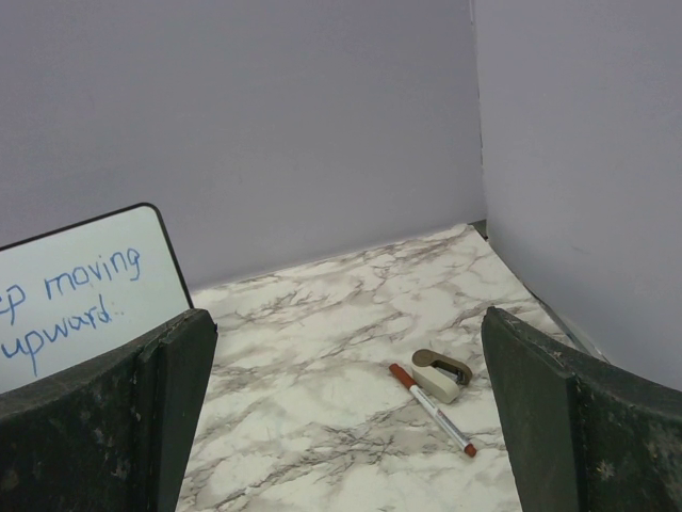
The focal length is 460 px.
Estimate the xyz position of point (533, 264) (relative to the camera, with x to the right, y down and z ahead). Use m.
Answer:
(0.279, 0.012, 0.657)

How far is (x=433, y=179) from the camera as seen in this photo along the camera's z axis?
2.499 ft

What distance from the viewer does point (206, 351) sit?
14.3 cm

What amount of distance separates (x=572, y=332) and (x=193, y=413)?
0.532 m

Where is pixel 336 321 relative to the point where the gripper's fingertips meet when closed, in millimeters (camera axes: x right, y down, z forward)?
(-8, 70, 490)

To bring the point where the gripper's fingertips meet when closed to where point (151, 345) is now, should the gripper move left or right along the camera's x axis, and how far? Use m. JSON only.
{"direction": "left", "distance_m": 0.047}

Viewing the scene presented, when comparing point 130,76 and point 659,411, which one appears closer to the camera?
point 659,411

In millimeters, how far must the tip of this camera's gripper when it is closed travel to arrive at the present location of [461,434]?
342

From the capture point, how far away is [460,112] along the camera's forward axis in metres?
0.715

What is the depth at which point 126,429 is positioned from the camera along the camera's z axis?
3.78 inches

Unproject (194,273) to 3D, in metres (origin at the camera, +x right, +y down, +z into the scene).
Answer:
(-0.245, 0.030, 0.787)

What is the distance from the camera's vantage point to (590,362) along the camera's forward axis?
0.314 ft

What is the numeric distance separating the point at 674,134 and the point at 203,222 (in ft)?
2.055

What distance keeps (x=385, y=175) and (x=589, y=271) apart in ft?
1.150

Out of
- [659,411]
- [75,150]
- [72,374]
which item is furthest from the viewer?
[75,150]

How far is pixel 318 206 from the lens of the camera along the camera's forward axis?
0.759m

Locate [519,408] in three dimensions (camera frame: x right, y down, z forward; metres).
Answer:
(0.045, 0.038, 0.112)

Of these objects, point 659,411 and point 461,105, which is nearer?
point 659,411

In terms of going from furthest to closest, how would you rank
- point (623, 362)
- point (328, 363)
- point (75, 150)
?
1. point (75, 150)
2. point (328, 363)
3. point (623, 362)

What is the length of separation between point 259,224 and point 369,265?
190 mm

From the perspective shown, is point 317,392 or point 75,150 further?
point 75,150

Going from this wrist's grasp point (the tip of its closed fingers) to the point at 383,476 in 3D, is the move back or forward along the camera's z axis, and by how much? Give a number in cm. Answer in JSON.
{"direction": "forward", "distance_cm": 27.7}

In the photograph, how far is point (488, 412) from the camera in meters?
0.461

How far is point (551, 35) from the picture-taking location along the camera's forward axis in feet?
1.576

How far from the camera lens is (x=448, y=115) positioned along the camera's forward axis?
0.715 metres

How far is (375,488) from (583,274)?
1.099ft

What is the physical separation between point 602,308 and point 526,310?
0.308 feet
